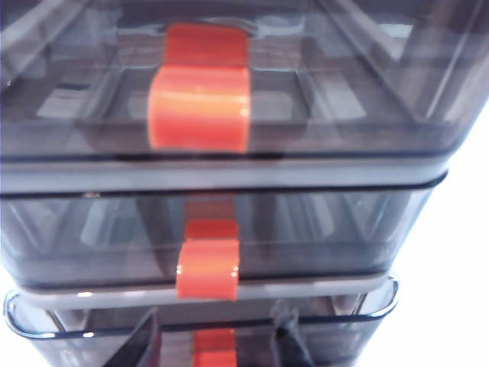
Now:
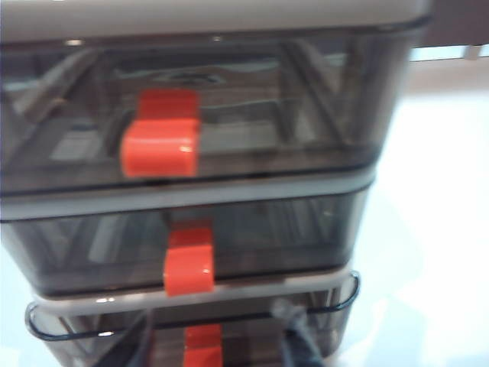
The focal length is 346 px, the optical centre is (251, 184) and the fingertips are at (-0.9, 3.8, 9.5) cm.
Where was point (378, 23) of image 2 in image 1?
out of view
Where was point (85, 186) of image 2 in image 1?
[83, 155]
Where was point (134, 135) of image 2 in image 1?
[164, 87]
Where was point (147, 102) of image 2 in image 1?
[176, 41]
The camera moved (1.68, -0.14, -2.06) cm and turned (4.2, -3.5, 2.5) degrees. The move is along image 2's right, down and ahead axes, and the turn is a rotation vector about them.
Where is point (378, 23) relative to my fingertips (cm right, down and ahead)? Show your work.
Match in image 1: out of view, so can't triangulate
Depth by eye ≈ 8.8 cm
Right of the camera = (x − centre x) × depth / focal length = (378 − 251) × 8.8 / 346 = 3.2 cm
Down from the camera = (y − centre y) × depth / focal length = (23 − 184) × 8.8 / 346 = -4.1 cm
Offset = (right, down, depth) − fingertips = (3.2, -4.1, 8.8) − (-0.9, 3.8, 9.5) = (4.1, -7.9, -0.7) cm
Would closing now pinch that exact spot? no
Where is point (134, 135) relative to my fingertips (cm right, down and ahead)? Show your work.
Match in image 1: (164, 87)
Lens distortion: small
Corrected for the turn = (164, 87) rotated by (-4.2, 3.5, -2.5) degrees = (184, 118)
Disparity in x = 184 − 134 = 50 px
Pixels from centre = 184 − 251 = -67 px
Depth = (focal length × move right − pixels from centre × move ahead) / disparity = (346 × 1.68 − (-67) × (-2.06)) / 50 = (581.28 − 138.02) / 50 = 443.26 / 50 = 8.9 cm
Right of the camera = (x − centre x) × depth / focal length = (134 − 251) × 8.9 / 346 = -3.0 cm
Down from the camera = (y − centre y) × depth / focal length = (135 − 184) × 8.9 / 346 = -1.3 cm
Offset = (right, down, depth) − fingertips = (-3.0, -1.3, 8.9) − (-0.9, 3.8, 9.5) = (-2.1, -5.1, -0.6) cm
Would closing now pinch that exact spot? no
